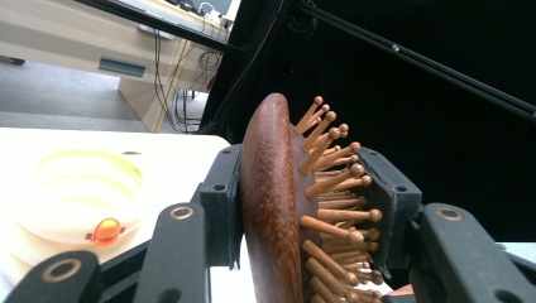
To put the pins on the opposite side of the small orange bead seen at [105, 230] in the camera's view, should it be moved right or left? -> Left.
For an observer way out past the pins and the small orange bead seen at [105, 230], facing the camera, which would be the foreground object, the small orange bead seen at [105, 230] or the pins? -> The small orange bead.
If the pins and the small orange bead seen at [105, 230] swapped places, on which side of the small orange bead seen at [105, 230] would the pins then be in the image, right or left? -> Left.
A rangefinder aimed at the small orange bead seen at [105, 230] accidentally measured the pins instead. Is the resulting reading for the small orange bead seen at [105, 230] too high or too low? -> Too low.
